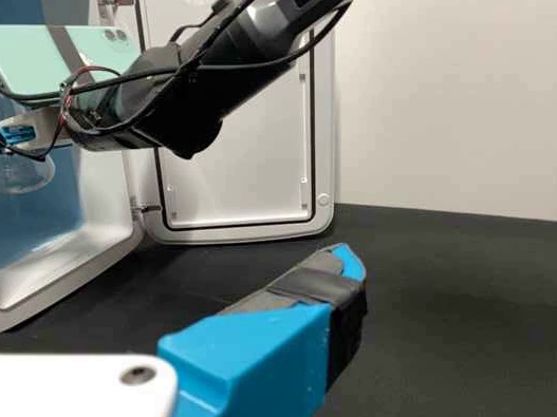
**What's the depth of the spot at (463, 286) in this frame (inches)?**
20.9

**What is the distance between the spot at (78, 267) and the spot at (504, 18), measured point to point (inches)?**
24.7

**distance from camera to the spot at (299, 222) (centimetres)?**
65.0

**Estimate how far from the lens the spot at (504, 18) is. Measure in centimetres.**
64.2

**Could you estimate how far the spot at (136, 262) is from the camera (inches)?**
24.0

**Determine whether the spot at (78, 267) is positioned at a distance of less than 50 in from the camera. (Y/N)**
Y

